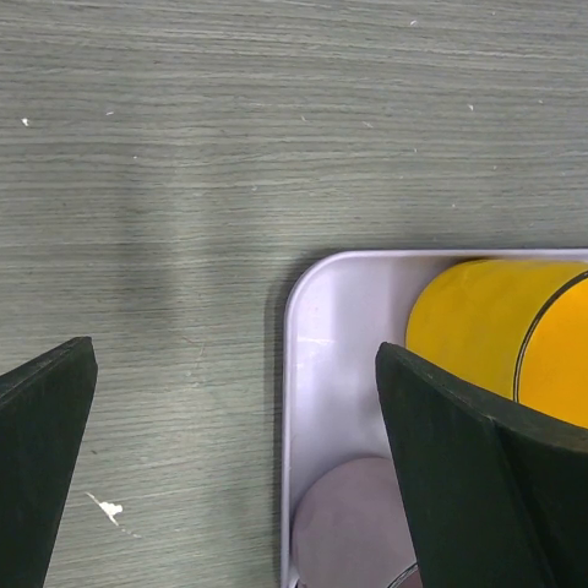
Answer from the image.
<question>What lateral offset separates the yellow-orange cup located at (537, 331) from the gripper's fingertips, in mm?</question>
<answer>right by 112</answer>
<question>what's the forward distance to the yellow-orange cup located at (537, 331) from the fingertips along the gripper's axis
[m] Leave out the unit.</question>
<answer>0.021</answer>
